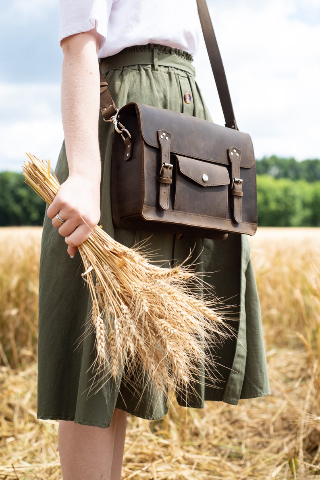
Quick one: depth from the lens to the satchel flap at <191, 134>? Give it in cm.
~117.0 centimetres
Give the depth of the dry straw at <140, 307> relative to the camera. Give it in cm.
~102.4 centimetres
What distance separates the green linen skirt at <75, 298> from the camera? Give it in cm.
~115.0 centimetres
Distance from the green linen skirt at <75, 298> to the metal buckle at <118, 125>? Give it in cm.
~31.0 centimetres
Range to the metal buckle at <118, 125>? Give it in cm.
~112.5 centimetres
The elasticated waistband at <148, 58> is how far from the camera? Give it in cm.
~118.4 centimetres
